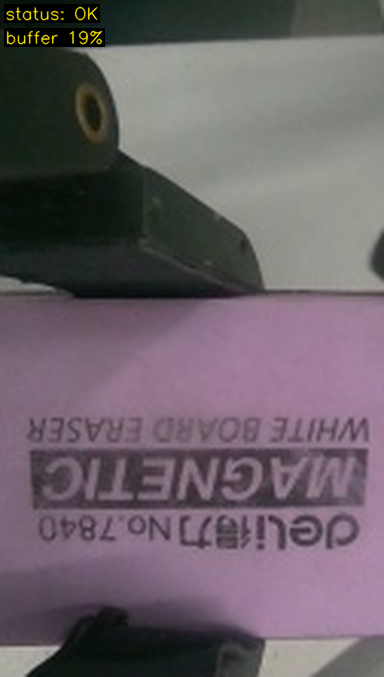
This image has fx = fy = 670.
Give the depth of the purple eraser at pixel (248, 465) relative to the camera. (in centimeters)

about 8.3 centimeters

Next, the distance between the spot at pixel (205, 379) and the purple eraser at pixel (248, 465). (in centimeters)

about 1.2 centimeters

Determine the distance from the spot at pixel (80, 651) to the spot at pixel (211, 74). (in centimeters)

about 16.5 centimeters

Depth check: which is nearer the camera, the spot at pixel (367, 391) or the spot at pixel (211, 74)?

the spot at pixel (367, 391)

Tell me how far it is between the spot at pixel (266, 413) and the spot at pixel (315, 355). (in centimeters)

about 1.0 centimeters

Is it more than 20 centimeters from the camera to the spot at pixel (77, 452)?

no

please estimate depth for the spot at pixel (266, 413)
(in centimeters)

about 8.4 centimeters

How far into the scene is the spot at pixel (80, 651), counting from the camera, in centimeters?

about 8.2 centimeters

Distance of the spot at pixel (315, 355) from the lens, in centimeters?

about 8.4 centimeters

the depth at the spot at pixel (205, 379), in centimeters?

about 8.5 centimeters

